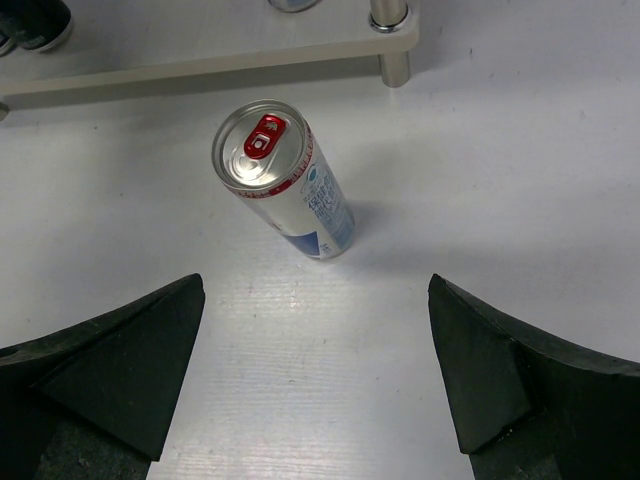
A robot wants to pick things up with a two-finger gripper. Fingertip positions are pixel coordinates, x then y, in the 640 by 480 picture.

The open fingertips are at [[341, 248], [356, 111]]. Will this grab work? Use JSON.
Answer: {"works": false, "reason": "slips"}

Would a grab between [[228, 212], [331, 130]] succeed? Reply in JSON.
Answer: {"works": true}

